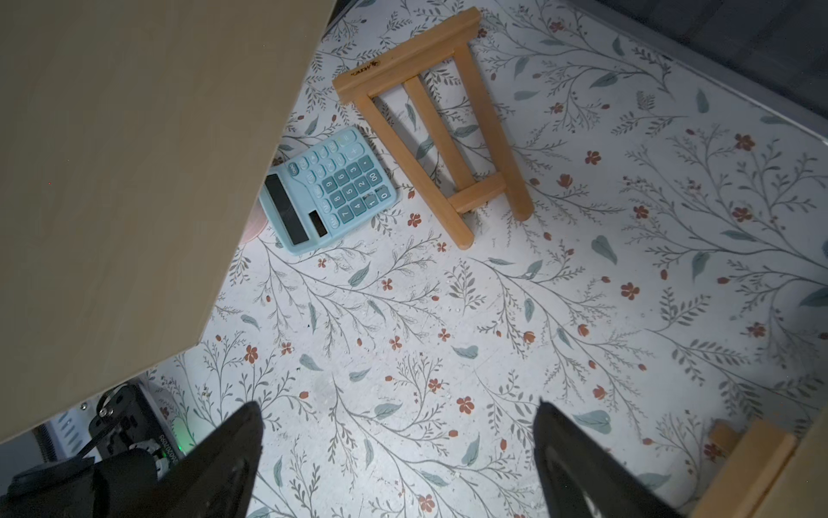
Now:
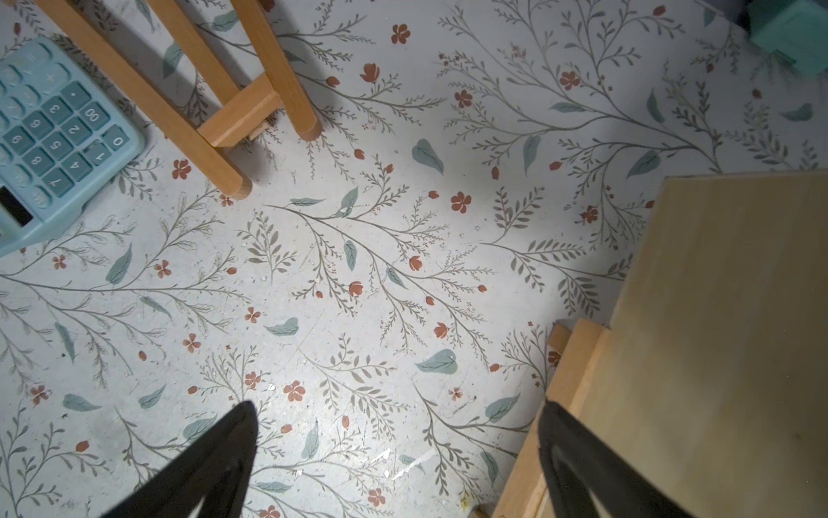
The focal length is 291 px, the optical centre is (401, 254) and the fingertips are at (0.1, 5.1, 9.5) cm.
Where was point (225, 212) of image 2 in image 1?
[439, 255]
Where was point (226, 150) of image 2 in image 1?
[460, 214]
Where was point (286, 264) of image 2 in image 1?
[477, 304]
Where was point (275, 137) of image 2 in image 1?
[485, 211]
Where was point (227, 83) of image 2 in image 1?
[464, 171]
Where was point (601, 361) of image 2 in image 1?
[784, 470]
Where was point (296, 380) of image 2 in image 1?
[468, 396]
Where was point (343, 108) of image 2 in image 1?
[539, 201]
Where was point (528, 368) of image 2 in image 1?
[681, 453]
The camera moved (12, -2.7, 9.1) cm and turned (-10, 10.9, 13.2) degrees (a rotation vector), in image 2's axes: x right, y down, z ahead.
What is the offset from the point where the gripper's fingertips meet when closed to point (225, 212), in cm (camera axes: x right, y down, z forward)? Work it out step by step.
In image 1: (439, 255)
Lens distortion: small
With the camera's turn undone = (439, 255) rotated by (10, -10.9, -13.2) degrees = (377, 202)
Parallax in x = 377 - 225 = 152 px
Pixels from centre = 377 - 401 = -24 px
Depth = (focal length × move right - pixels from centre × move ahead) / parallax = (291 × 12 - (-24) × 9.1) / 152 = (3492 - (-218.4)) / 152 = 3710.4 / 152 = 24.4 cm
Right of the camera ≈ -14.7 cm
Down from the camera ≈ -3.3 cm
From the fingertips = (right, down, depth) - fingertips = (-14.7, -3.3, 24.4) - (0.1, 5.1, 9.5) = (-14.8, -8.4, 14.9) cm
Between the fingers? no
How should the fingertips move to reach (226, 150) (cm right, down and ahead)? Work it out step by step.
In image 1: (460, 214)
Lens distortion: small
With the camera's turn undone = (460, 214) rotated by (10, -10.9, -13.2) degrees = (389, 155)
Parallax in x = 389 - 226 = 163 px
Pixels from centre = 389 - 401 = -12 px
Depth = (focal length × move right - pixels from centre × move ahead) / parallax = (291 × 12 - (-12) × 9.1) / 163 = (3492 - (-109.2)) / 163 = 3601.2 / 163 = 22.1 cm
Right of the camera ≈ -13.3 cm
Down from the camera ≈ -7.4 cm
From the fingertips = (right, down, depth) - fingertips = (-13.3, -7.4, 22.1) - (0.1, 5.1, 9.5) = (-13.4, -12.5, 12.6) cm
Between the fingers? no
